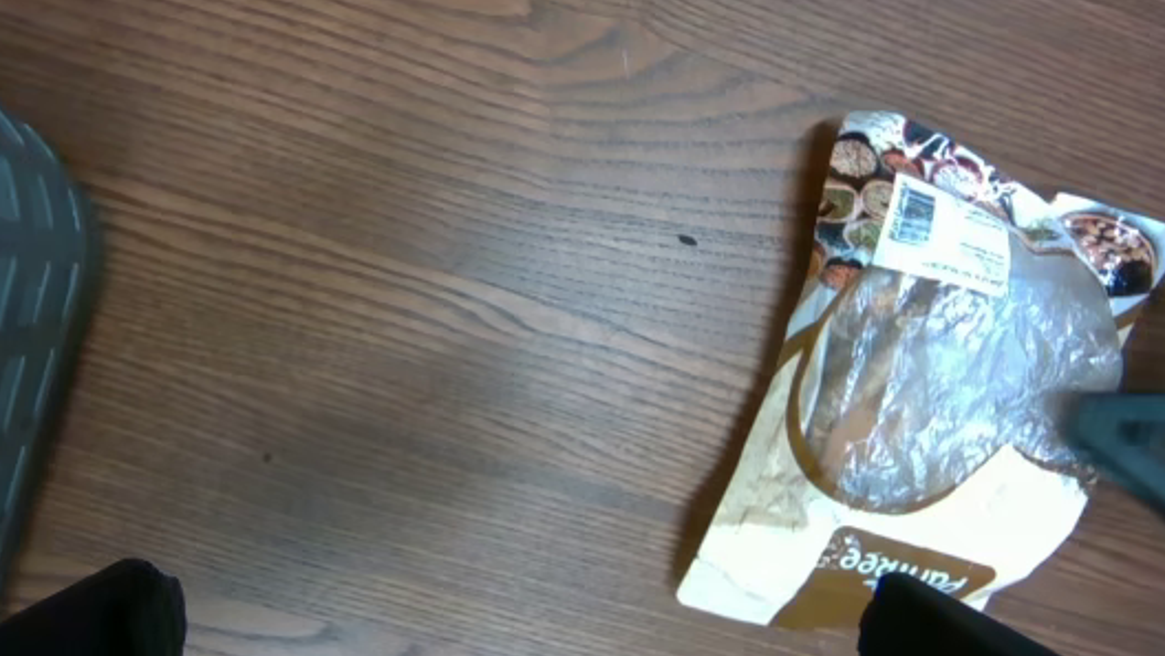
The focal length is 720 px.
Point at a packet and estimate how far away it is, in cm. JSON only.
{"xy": [907, 473], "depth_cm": 27.9}
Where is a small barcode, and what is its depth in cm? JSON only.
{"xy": [918, 204], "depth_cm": 28.5}
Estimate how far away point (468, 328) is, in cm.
31.0
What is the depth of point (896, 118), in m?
0.302
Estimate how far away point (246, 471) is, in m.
0.306
